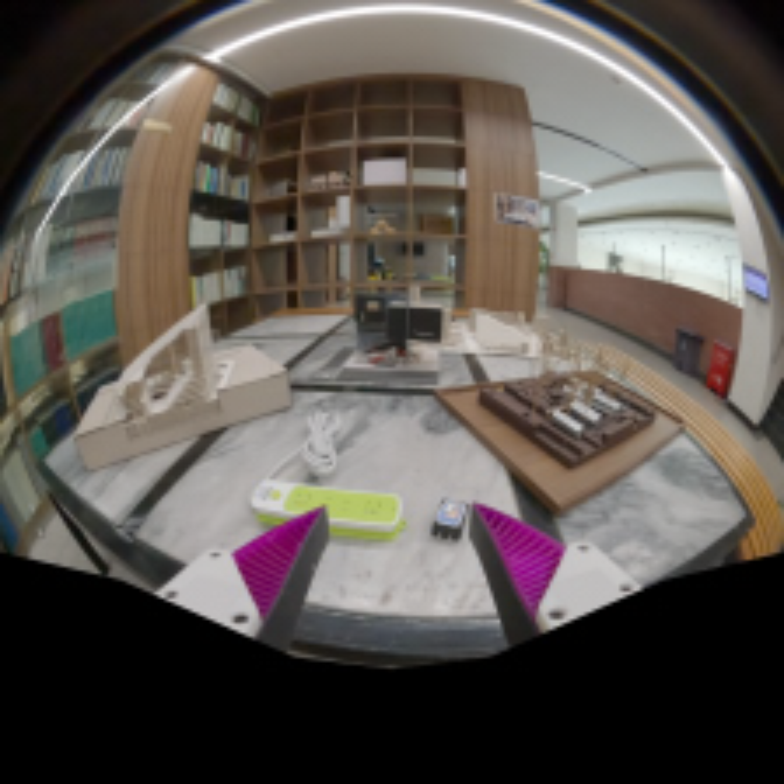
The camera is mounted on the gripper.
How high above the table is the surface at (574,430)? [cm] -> It's 4.1 cm up.
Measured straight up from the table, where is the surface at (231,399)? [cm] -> Its height is 5.8 cm.
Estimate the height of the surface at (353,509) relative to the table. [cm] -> It's 3.0 cm up.
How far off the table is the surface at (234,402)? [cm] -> It's 4.9 cm up.
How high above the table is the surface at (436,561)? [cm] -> It's 0.0 cm up.
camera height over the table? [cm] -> It's 30.4 cm up.
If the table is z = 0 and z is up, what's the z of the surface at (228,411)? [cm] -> It's 3.3 cm up.
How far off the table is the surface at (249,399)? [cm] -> It's 4.6 cm up.
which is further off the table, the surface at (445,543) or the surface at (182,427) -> It's the surface at (182,427).
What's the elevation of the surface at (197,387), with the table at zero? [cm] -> Its height is 10.3 cm.
